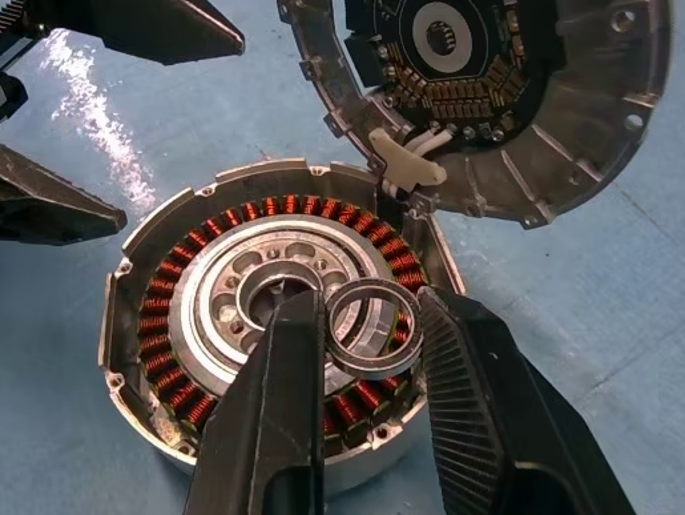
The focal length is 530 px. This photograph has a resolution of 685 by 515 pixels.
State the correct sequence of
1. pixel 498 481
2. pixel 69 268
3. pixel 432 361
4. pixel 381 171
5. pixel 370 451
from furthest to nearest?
1. pixel 69 268
2. pixel 381 171
3. pixel 370 451
4. pixel 432 361
5. pixel 498 481

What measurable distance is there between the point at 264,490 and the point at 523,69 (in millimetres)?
91

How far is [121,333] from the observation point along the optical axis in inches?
5.38

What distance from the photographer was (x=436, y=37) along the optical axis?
11.6 cm

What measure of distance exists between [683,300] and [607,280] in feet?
0.071

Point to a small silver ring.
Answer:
(377, 362)

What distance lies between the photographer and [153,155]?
0.220 metres

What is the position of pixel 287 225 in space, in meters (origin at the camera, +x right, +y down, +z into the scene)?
(-0.016, -0.009, 0.155)

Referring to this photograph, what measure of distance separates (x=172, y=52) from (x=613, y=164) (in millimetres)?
130

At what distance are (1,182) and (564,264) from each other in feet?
0.530

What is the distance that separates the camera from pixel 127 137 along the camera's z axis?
22.8 centimetres

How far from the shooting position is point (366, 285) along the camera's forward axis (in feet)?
0.359

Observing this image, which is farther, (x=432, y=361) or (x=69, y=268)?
(x=69, y=268)

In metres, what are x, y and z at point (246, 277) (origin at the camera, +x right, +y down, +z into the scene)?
(-0.027, 0.006, 0.145)

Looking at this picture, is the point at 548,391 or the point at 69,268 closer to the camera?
the point at 548,391

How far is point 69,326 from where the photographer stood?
171 mm

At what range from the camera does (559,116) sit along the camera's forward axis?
10.4 cm

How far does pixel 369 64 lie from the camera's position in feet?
0.443
